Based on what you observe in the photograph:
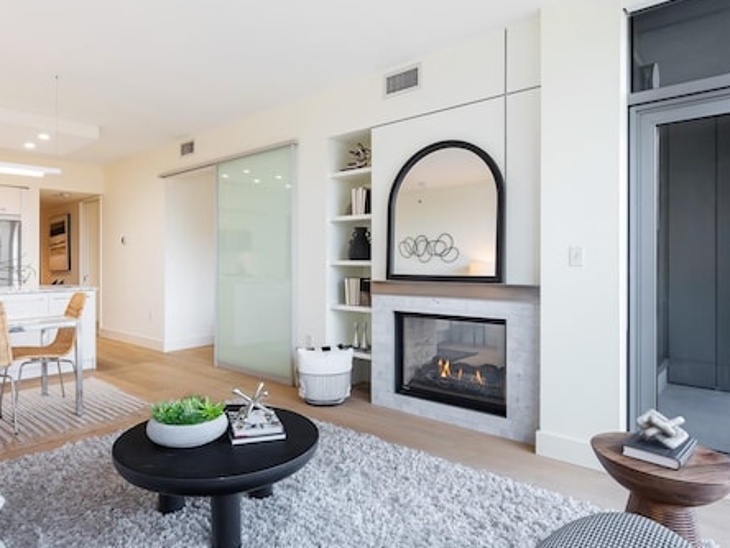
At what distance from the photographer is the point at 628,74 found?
3.03m

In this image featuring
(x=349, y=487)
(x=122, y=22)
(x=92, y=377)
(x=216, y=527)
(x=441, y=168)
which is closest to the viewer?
(x=216, y=527)

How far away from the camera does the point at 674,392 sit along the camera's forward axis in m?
3.11

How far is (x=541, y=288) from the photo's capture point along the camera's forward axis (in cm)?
325

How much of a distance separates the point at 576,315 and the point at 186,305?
499 cm

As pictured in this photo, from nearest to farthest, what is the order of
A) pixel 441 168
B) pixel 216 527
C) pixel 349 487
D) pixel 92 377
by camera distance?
pixel 216 527 < pixel 349 487 < pixel 441 168 < pixel 92 377

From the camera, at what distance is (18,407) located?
384 centimetres

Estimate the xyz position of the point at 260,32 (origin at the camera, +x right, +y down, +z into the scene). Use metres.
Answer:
(-0.72, -1.66, 3.35)

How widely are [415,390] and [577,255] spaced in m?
1.64

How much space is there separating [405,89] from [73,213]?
21.7ft

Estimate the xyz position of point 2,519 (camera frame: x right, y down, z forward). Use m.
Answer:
(-1.62, 1.10, 2.14)

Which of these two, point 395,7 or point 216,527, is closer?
point 216,527

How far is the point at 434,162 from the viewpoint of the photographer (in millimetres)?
3837

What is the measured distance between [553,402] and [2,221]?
22.0ft

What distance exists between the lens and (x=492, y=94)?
3563 millimetres

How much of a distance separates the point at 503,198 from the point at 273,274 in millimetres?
2479

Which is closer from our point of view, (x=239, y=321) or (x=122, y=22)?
(x=122, y=22)

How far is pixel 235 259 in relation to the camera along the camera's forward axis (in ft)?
18.0

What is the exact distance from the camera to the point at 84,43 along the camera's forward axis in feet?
10.9

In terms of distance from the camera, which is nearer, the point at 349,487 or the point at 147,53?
the point at 349,487

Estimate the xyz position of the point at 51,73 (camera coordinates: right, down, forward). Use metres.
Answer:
(-2.56, -1.64, 3.81)

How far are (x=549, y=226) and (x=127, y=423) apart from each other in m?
3.16

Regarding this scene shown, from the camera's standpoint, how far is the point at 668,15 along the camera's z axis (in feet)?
9.78
